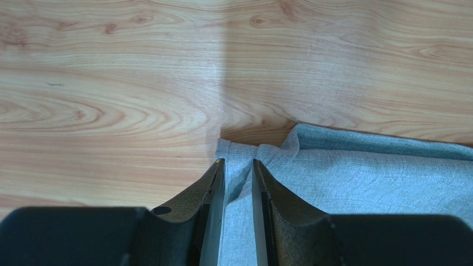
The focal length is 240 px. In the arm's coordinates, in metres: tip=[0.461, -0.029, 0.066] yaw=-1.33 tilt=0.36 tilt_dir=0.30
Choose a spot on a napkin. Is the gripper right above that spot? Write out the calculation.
Napkin: at (361, 177)
Going straight down, the gripper lands at: (240, 126)
Error right in the picture: about 0.101 m
Error up in the picture: about -0.036 m
Picture right, in the arm's axes = (cos(yaw), sin(yaw)) = (cos(-1.33), sin(-1.33)) = (0.238, -0.971)
Picture up, in the arm's axes = (-sin(yaw), cos(yaw)) = (0.971, 0.238)
Move = error right * picture right + error up * picture up = 0.101 * (0.238, -0.971) + (-0.036) * (0.971, 0.238) = (-0.011, -0.107) m
New position = tip + move = (0.461, -0.029) + (-0.011, -0.107) = (0.450, -0.136) m
Distance to move = sqrt((-0.011)^2 + (-0.107)^2) = 0.108 m
Lined up (within 0.02 m)? 0.108 >= 0.02, so no
